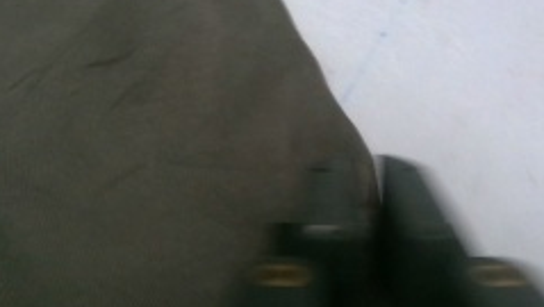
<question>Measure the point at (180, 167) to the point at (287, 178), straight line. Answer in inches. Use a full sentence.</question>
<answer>The estimated distance from the point at (287, 178) to the point at (180, 167) is 0.9 in.</answer>
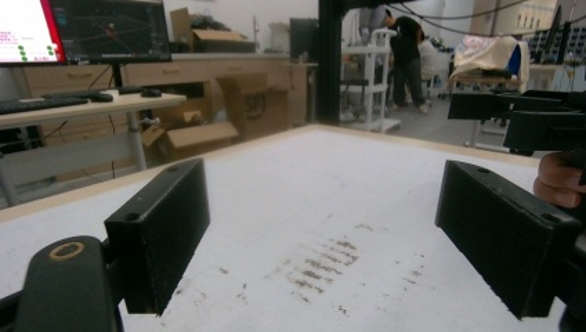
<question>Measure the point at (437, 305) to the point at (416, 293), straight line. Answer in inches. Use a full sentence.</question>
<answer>The estimated distance from the point at (416, 293) to the point at (437, 305) is 0.5 in.</answer>
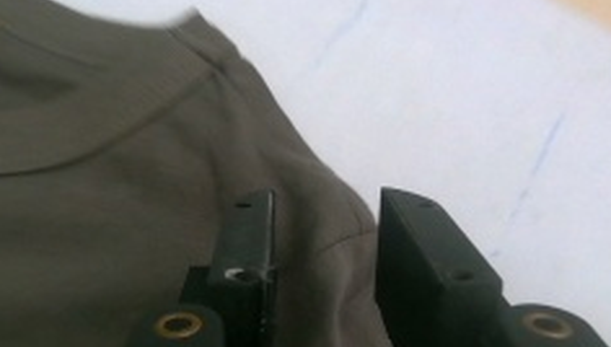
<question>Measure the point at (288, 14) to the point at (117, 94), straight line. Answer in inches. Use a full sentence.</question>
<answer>The estimated distance from the point at (117, 94) to the point at (288, 14) is 2.5 in.</answer>
